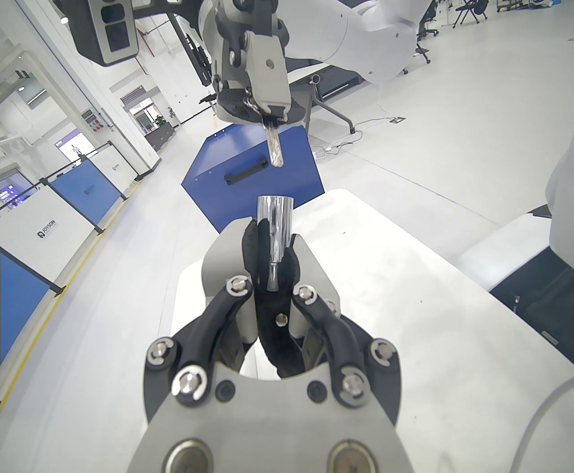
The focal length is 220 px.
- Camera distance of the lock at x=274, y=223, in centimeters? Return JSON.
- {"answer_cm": 11.2}
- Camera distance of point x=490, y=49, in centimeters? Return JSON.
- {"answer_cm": 263.9}
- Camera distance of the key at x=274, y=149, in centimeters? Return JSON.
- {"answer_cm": 13.0}
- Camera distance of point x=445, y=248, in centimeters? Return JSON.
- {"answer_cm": 105.2}
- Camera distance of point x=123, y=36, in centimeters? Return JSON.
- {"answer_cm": 13.4}
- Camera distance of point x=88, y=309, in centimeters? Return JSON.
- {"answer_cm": 201.3}
